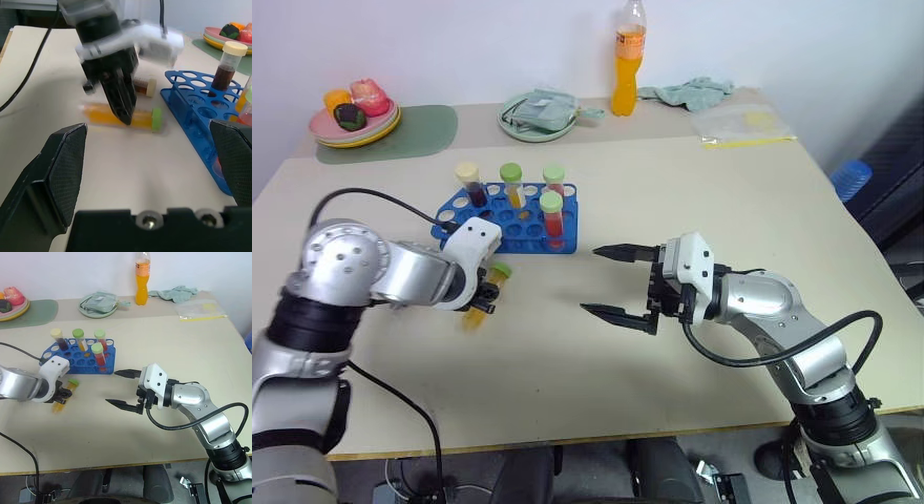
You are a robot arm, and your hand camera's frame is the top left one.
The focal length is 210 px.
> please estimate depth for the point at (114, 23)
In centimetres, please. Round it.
About 22 centimetres.
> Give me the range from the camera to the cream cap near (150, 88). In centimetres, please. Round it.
About 37 centimetres.
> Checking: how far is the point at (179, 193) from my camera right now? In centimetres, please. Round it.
About 22 centimetres.
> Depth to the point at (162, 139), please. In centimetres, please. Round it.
About 29 centimetres.
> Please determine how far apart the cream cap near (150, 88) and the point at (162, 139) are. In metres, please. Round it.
About 0.12 metres.
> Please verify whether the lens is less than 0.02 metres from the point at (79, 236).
Nope.
